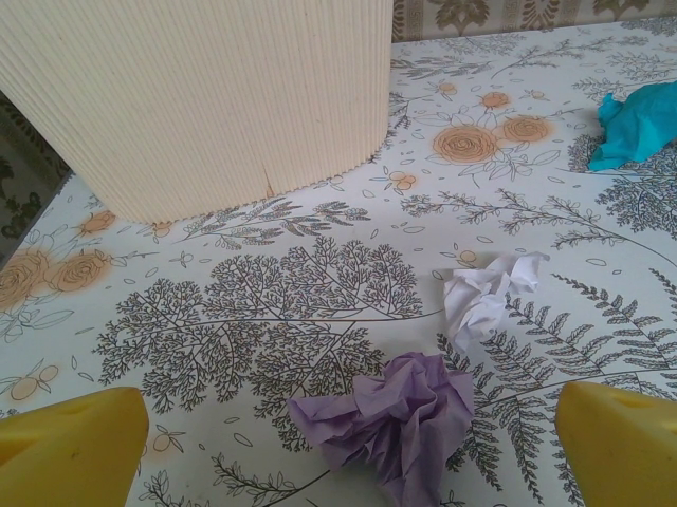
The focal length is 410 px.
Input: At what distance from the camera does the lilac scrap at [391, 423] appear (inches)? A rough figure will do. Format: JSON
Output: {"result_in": 6}
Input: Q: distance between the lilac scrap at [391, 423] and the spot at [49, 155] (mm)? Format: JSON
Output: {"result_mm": 384}
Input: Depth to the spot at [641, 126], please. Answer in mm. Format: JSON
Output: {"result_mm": 213}
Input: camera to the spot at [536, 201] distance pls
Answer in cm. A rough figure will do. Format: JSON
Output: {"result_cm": 22}
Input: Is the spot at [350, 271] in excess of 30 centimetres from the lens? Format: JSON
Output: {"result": false}
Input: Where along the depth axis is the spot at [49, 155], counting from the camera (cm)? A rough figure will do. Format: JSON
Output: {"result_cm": 36}
